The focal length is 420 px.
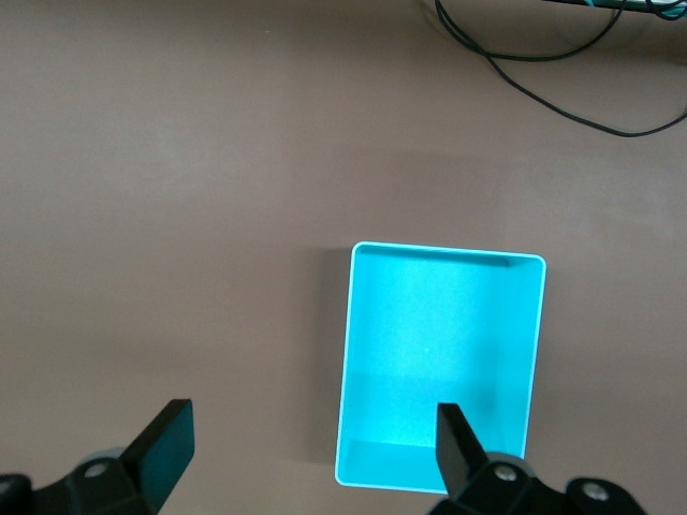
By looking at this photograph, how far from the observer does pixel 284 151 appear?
0.604 m

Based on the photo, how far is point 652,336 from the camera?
60.9 centimetres

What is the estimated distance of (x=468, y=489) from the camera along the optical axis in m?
0.100

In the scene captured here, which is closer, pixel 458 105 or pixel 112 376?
pixel 458 105

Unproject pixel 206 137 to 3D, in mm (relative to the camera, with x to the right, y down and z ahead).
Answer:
(-204, -178, 606)

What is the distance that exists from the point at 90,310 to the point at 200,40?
437 mm

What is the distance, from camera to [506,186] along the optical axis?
0.599 metres

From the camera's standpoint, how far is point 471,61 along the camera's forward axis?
586 mm

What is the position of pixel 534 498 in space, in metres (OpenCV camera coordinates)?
(0.045, 0.057, 0.099)

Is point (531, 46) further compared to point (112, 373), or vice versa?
point (112, 373)

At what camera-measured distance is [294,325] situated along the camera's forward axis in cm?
62.4

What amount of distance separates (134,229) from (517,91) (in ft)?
1.953

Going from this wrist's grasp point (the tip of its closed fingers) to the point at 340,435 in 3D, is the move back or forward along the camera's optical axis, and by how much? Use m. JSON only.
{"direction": "forward", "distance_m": 0.385}

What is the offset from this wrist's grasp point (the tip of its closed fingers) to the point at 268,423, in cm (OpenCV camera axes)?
(-10.8, 19.3, 47.4)

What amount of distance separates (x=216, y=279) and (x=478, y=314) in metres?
0.393

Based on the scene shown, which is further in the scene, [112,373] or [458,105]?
[112,373]

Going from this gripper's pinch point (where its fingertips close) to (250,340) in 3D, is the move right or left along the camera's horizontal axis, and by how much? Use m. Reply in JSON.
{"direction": "left", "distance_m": 0.133}

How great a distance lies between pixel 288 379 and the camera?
63.1cm

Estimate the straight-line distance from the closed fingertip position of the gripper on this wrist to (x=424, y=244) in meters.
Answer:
0.470

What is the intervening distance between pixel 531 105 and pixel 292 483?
670mm

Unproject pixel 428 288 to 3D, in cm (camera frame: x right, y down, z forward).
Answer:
(12.2, 4.3, 61.3)

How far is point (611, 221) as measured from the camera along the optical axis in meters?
0.598

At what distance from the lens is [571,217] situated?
23.59 inches

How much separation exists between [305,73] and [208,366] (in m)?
0.459

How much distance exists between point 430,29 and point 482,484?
0.622 meters
